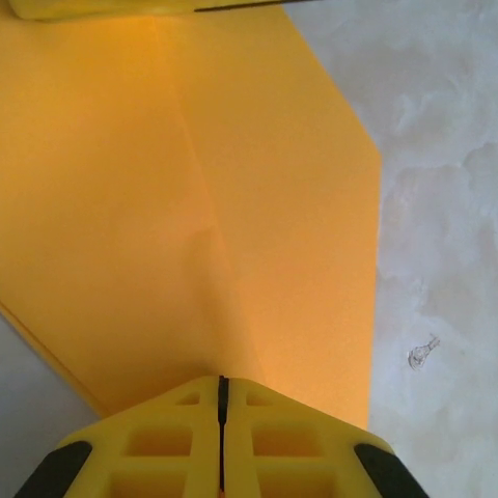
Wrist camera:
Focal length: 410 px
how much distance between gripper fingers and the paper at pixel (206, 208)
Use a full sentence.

The gap from the gripper tips to the paper at pixel (206, 208) is around 0.045 metres.

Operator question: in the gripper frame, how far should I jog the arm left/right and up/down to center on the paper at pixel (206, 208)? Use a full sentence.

In the gripper frame, pointing the fingers straight at the paper at pixel (206, 208) calls for a shift of 0.004 metres left and 0.039 metres up.

